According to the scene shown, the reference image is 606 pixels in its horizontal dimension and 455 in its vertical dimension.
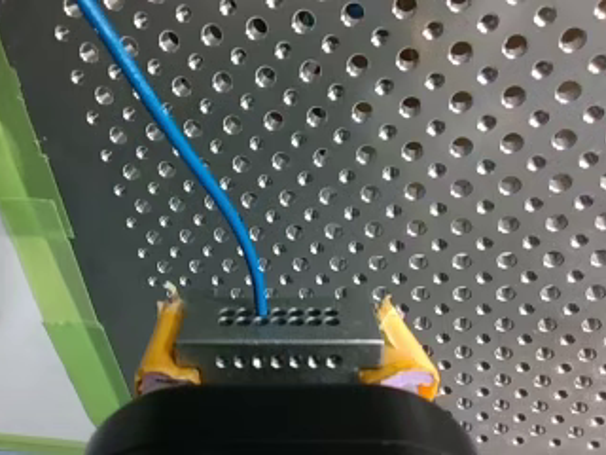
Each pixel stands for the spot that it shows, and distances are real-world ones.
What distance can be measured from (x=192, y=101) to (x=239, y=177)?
4.2 centimetres

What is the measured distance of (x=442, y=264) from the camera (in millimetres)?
287

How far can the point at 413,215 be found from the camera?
0.901 ft

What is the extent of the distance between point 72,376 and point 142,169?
18.9cm

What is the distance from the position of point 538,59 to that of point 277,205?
0.13 m

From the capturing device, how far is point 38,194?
307 millimetres

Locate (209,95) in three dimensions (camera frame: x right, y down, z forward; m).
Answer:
(-0.043, -0.060, 0.259)

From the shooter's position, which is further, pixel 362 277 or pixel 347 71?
pixel 362 277

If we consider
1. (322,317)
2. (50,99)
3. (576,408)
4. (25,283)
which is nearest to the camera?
(322,317)

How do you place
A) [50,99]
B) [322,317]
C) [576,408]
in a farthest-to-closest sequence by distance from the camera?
[576,408] > [50,99] > [322,317]

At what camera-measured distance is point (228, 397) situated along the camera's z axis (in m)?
0.08

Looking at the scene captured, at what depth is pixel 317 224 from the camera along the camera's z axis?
286 millimetres

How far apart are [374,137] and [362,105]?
0.59 inches

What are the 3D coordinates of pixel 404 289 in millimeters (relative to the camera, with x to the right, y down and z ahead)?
(52, 32, 299)

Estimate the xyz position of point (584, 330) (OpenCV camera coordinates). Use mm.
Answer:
(140, 52, 293)

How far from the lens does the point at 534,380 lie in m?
0.32

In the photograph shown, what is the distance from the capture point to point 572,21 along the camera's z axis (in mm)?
220

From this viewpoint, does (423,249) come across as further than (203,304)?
Yes

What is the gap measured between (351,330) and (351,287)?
0.19 meters

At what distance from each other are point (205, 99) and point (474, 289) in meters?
0.16

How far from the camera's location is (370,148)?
26.4 cm

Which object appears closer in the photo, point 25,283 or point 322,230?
point 322,230

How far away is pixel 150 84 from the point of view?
0.26 meters
